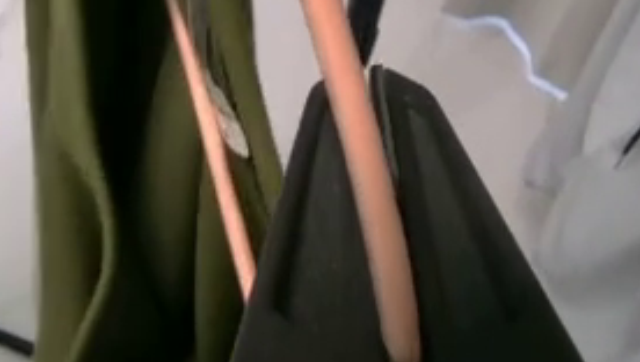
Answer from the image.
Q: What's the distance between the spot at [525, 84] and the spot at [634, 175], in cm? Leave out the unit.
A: 98.1
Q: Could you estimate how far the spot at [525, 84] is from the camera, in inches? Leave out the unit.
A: 61.9
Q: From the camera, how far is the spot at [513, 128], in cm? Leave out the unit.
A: 151.3
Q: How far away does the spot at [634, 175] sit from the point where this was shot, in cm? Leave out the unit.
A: 62.8
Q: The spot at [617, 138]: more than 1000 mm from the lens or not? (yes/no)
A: No
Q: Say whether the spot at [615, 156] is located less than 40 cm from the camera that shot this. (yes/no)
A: No
